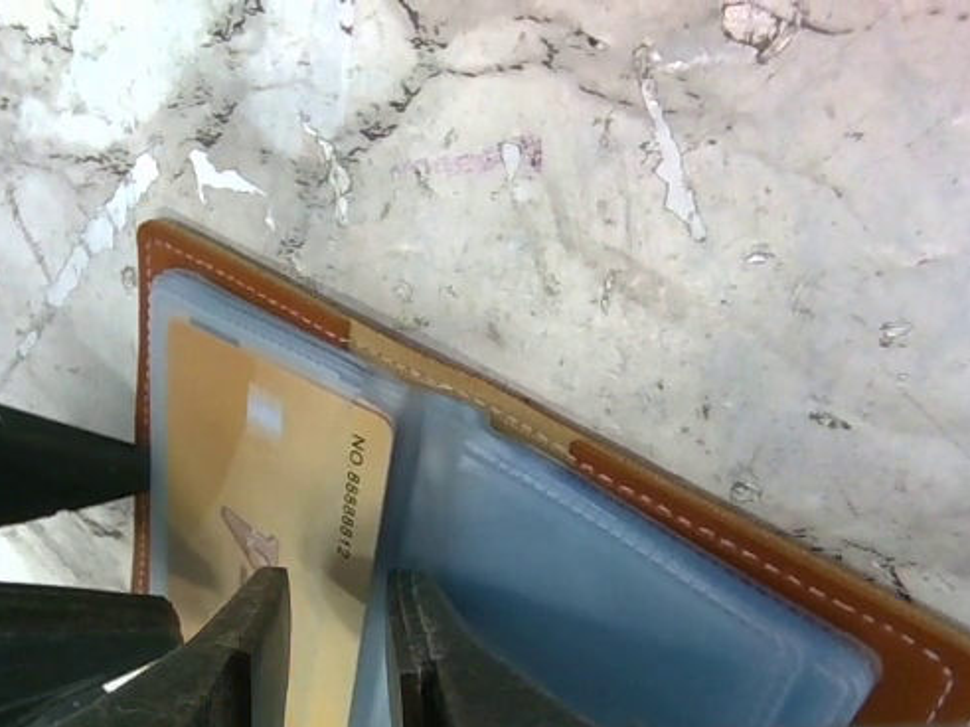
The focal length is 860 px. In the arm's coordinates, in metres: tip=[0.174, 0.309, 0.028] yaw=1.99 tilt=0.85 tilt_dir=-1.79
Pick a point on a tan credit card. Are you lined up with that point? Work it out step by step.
Tan credit card: pixel (277, 445)
Going straight down, the gripper lands at: (358, 575)
Gap right in the picture ≈ -0.018 m
Gap up in the picture ≈ 0.020 m
Picture right, in the arm's axes = (cos(yaw), sin(yaw)) = (cos(1.99), sin(1.99)) = (-0.407, 0.913)
Picture up, in the arm's axes = (-sin(yaw), cos(yaw)) = (-0.913, -0.407)
Move = gap right * picture right + gap up * picture up = -0.018 * (-0.407, 0.913) + 0.020 * (-0.913, -0.407) = (-0.011, -0.025) m
New position = tip + move = (0.174, 0.309) + (-0.011, -0.025) = (0.163, 0.284) m
Distance to move = sqrt((-0.011)^2 + (-0.025)^2) = 0.027 m
Lined up (within 0.02 m)? 0.027 >= 0.02, so no
